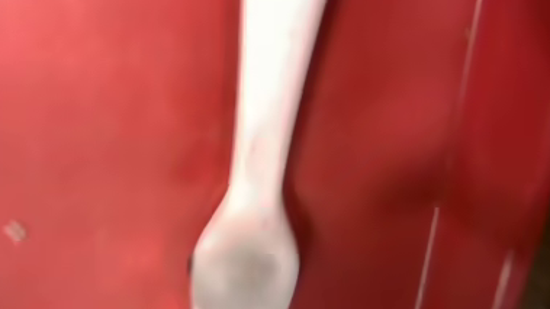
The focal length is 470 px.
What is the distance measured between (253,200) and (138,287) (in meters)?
0.046

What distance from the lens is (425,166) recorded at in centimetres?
11.4

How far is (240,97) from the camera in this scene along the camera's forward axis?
0.106 metres

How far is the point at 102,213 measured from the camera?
0.395 ft

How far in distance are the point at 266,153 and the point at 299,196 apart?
16mm

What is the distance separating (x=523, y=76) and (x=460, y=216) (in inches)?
1.35

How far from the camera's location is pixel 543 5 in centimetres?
9.2

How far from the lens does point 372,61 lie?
0.105 meters

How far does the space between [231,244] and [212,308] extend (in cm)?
2.0

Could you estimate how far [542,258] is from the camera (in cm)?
12.7

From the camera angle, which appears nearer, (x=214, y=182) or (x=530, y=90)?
(x=530, y=90)

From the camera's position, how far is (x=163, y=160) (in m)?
0.114

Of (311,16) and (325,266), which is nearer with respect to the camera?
(311,16)

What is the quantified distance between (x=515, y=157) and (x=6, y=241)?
128mm

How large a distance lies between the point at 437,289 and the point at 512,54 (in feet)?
0.195

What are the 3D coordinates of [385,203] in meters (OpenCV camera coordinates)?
(0.026, 0.012, 0.118)

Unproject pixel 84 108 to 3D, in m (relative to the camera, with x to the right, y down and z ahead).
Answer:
(-0.046, -0.011, 0.109)

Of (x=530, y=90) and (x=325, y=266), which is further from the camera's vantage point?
(x=325, y=266)

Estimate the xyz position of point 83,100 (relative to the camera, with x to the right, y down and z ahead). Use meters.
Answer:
(-0.046, -0.013, 0.108)

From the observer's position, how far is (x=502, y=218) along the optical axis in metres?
0.105

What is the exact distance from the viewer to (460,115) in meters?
0.109
